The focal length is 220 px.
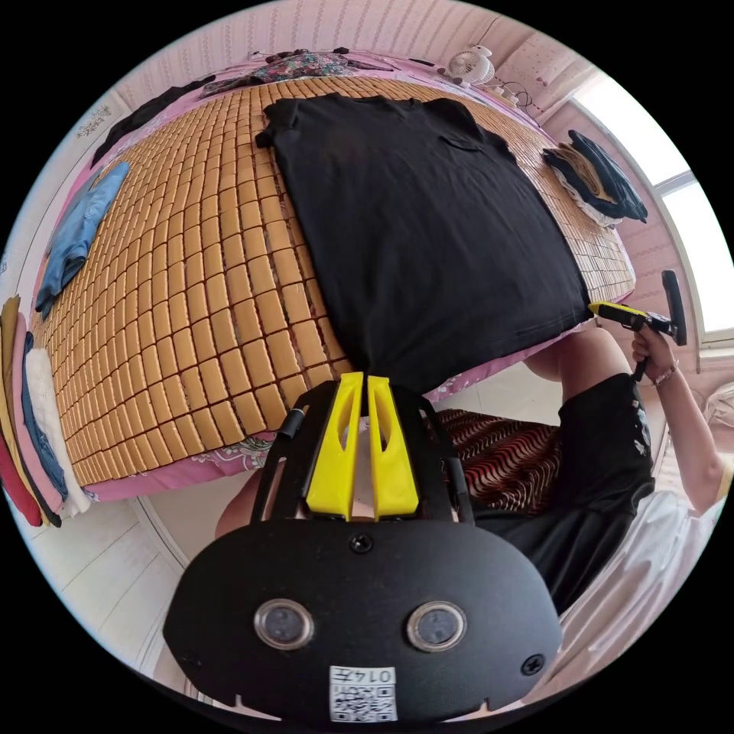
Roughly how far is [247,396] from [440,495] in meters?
0.173

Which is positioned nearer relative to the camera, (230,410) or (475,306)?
(230,410)

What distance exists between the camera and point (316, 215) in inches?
7.38

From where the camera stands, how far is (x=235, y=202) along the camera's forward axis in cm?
17.0

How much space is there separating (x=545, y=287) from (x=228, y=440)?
17.71 inches

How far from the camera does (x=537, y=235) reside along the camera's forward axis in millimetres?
255

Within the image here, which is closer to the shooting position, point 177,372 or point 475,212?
point 177,372

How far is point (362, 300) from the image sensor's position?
0.194 m

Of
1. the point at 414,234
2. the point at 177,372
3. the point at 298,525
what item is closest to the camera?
the point at 298,525

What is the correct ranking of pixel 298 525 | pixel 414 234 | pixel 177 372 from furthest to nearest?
pixel 414 234
pixel 177 372
pixel 298 525

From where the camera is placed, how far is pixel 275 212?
0.181 meters

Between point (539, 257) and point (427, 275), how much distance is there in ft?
0.756

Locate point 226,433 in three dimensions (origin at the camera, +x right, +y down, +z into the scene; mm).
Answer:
(-134, 57, 168)

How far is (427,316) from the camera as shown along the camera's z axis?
20.7 cm

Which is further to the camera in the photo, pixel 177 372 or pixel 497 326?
pixel 497 326

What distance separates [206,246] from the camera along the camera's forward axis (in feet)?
0.547

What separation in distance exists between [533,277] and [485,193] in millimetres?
154

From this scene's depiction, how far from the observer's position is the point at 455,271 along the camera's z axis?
216 mm

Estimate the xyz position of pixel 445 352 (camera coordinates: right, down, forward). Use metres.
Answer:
(0.074, -0.020, 0.207)

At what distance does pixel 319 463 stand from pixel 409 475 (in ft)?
0.104

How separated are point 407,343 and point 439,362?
37 mm

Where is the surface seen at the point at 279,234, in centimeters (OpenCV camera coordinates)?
(-9.4, -14.1, 18.1)

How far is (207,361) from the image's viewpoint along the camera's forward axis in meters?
0.166
